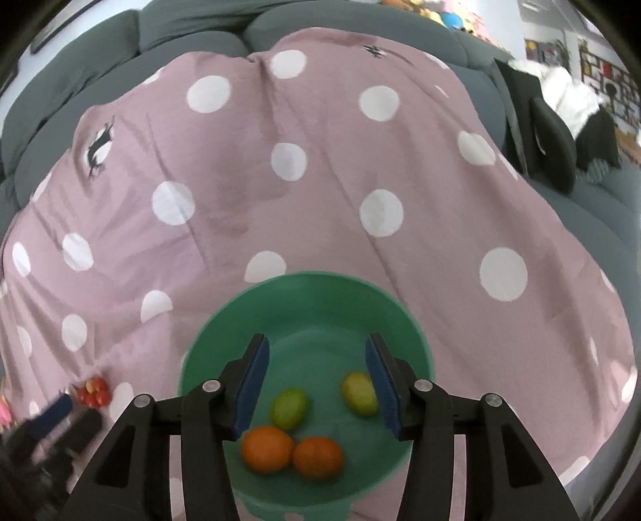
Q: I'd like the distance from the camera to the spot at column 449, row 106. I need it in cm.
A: Roughly 30.4 cm
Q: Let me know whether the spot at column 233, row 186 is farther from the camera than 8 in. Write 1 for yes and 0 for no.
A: 1
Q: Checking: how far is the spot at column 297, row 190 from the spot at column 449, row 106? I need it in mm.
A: Roughly 309 mm
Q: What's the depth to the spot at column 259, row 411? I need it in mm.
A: Roughly 222 mm
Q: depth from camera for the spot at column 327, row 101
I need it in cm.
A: Roughly 33.3 cm
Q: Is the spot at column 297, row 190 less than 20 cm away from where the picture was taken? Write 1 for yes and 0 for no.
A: 0
